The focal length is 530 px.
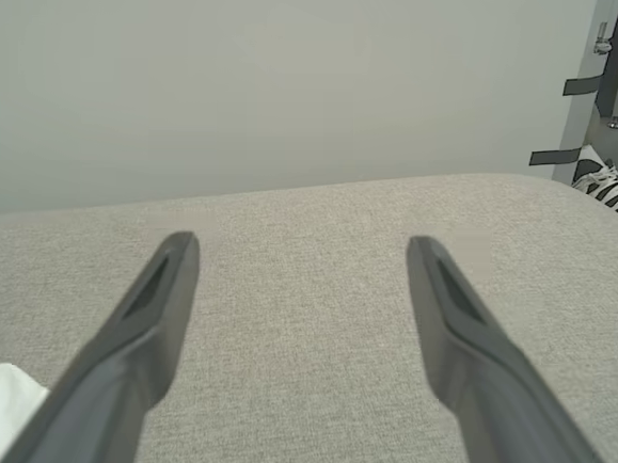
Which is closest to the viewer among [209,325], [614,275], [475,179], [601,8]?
[209,325]

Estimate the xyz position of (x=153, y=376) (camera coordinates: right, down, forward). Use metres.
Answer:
(-0.025, 0.023, 0.083)

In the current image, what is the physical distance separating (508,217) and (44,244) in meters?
0.33

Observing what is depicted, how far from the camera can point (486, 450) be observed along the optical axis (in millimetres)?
73

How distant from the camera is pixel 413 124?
0.59m

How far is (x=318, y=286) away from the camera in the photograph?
1.031ft

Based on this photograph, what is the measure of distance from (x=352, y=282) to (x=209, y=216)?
4.96 inches

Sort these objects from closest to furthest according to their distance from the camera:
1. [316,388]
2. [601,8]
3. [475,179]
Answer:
[316,388]
[475,179]
[601,8]

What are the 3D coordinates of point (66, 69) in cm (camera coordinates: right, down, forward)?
(-25.1, -16.7, 52.0)

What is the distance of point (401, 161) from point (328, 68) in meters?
0.14

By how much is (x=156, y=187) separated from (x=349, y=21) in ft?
0.93

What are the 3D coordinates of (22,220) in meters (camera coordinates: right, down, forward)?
(-0.215, -0.008, 0.383)

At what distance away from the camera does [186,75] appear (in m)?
0.54

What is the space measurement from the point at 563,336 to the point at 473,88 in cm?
35.6

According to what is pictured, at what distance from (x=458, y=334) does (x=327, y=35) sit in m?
0.49

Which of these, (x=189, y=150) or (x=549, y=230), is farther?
(x=189, y=150)

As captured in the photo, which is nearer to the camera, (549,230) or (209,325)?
(209,325)

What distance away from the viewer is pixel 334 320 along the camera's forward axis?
29.0 centimetres

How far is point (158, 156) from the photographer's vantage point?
58.2 cm

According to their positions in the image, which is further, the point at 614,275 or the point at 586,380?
the point at 614,275

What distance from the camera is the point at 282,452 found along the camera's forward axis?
0.23 meters

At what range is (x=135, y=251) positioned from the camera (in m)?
0.34

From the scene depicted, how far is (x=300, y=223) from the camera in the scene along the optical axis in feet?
1.23
